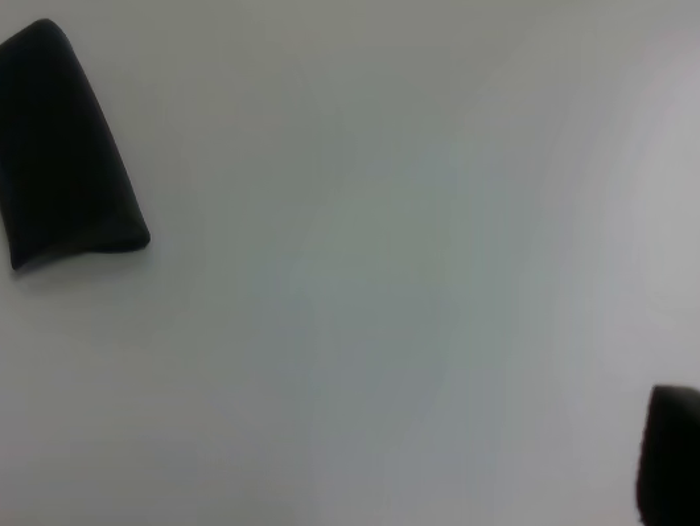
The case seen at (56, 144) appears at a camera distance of 0.451 meters.
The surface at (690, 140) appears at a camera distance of 0.483 meters.
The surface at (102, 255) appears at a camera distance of 0.451 meters.
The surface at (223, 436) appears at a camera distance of 0.390 meters.
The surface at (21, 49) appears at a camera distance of 0.483 meters.
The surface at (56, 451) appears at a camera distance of 0.390 meters.
